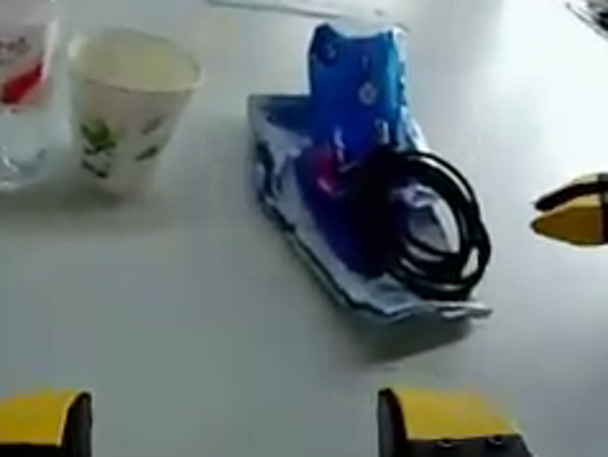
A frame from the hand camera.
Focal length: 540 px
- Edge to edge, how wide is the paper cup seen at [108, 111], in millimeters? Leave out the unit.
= 59
